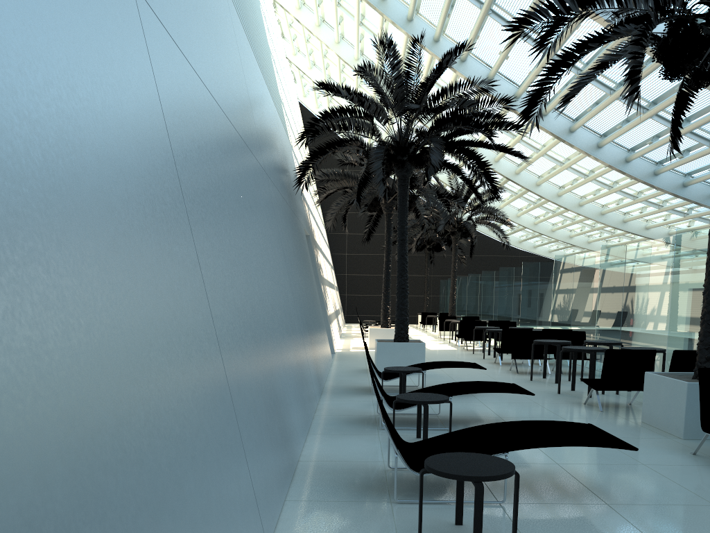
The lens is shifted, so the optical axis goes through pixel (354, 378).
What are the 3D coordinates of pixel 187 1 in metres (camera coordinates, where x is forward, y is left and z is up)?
(4.87, 1.35, 3.04)

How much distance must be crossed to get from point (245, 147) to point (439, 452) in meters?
4.00

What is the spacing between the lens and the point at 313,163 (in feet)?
39.4

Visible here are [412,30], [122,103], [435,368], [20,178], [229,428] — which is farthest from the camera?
[412,30]

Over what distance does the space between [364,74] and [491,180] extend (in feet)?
10.6

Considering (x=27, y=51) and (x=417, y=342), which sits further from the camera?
(x=417, y=342)

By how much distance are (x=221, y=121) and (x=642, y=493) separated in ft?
15.6

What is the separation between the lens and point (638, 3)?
674cm

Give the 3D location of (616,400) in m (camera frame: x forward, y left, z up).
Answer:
(9.46, -4.09, -0.33)

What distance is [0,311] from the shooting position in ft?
4.68

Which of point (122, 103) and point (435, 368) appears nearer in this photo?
point (122, 103)

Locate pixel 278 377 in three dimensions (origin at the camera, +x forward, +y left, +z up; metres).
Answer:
(5.52, 0.70, 0.02)

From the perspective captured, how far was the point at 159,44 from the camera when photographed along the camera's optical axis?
3.60m

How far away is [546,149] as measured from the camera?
2023 cm

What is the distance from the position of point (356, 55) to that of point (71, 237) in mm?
24309

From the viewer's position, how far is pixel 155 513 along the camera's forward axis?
2.09 metres

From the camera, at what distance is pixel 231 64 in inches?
271

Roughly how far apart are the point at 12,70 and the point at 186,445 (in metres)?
1.46

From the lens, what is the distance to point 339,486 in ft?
16.2

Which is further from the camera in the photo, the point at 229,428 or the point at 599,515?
the point at 599,515

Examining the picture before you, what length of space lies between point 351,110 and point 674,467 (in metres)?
9.49

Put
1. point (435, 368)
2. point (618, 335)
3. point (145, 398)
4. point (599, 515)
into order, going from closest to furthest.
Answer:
point (145, 398), point (599, 515), point (435, 368), point (618, 335)

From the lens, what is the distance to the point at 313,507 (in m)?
4.43
